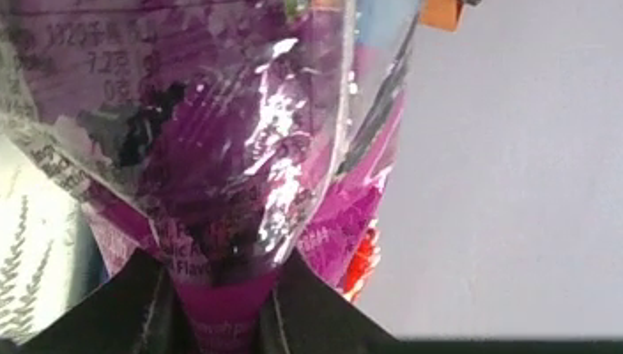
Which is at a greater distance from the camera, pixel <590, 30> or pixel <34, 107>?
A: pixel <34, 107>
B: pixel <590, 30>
B
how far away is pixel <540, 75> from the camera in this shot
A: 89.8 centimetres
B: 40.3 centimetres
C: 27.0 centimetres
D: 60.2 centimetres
A
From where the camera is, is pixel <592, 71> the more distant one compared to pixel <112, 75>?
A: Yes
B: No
A
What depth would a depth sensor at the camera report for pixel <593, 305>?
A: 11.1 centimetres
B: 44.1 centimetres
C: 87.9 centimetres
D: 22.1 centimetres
C
